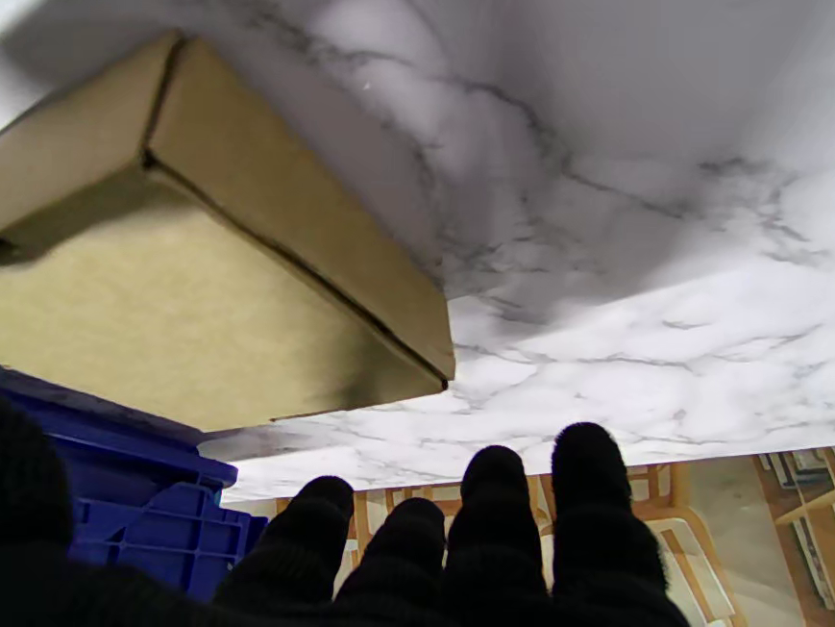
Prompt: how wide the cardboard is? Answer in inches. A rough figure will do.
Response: 4 inches

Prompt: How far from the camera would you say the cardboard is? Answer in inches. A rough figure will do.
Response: 4 inches

